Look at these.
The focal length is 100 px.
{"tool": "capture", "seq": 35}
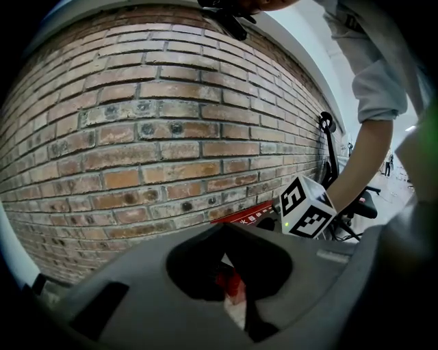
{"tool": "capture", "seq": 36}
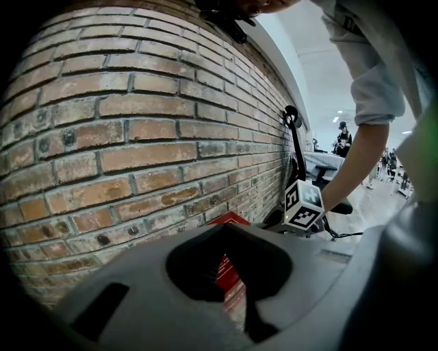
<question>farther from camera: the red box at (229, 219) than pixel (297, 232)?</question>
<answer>yep</answer>
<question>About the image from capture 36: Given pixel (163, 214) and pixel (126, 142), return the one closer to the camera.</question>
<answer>pixel (126, 142)</answer>
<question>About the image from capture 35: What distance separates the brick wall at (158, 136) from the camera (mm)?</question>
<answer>242 millimeters</answer>
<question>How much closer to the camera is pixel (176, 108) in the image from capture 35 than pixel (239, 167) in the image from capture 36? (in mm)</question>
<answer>197 millimeters</answer>
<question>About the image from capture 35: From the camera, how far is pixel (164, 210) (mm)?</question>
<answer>289 millimeters</answer>
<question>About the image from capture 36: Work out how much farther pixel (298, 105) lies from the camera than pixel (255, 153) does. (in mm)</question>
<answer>571 millimeters</answer>
